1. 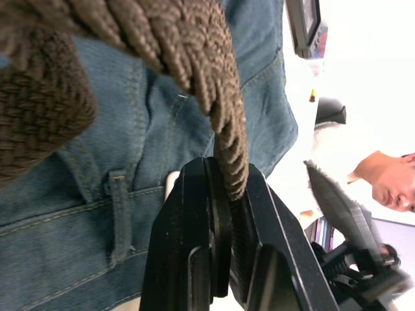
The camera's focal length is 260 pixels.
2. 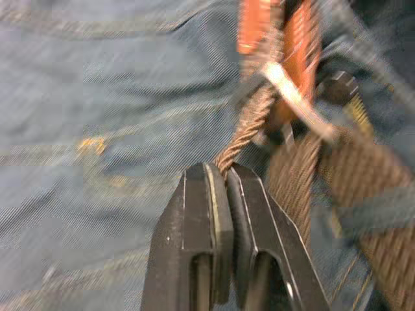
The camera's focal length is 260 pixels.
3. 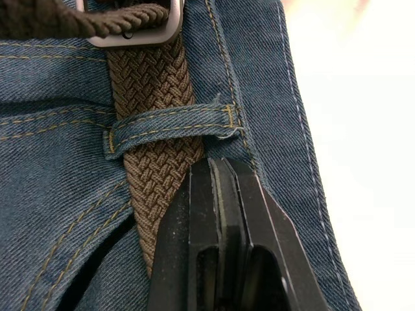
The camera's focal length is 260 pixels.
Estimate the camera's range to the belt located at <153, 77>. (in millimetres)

96

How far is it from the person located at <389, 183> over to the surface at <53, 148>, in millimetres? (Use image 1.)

923

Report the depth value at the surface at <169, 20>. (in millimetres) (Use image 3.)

90

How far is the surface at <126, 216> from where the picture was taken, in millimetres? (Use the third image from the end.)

159

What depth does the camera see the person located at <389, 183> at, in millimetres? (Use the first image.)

774

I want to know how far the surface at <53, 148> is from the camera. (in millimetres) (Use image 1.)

109

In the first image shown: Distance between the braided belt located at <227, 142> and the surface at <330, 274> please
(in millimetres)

166

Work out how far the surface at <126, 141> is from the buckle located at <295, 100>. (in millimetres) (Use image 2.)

101

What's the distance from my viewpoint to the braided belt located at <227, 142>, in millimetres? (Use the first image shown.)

59

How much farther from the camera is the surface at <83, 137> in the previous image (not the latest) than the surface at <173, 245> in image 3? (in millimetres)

102

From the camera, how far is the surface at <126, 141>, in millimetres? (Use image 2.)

150

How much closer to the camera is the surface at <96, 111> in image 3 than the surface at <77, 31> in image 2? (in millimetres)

81

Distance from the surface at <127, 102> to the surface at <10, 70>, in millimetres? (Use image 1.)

67

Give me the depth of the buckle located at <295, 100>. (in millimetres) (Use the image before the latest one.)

84

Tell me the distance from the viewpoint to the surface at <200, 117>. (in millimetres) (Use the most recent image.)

91

